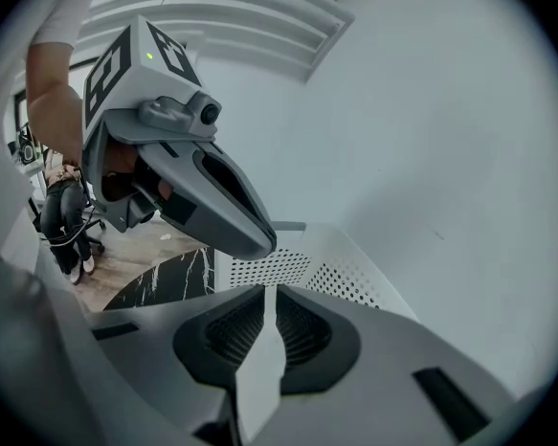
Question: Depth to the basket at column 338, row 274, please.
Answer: 30.1 cm

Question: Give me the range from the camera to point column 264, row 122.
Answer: 108.3 cm

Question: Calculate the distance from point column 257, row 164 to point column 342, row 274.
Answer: 124.3 cm

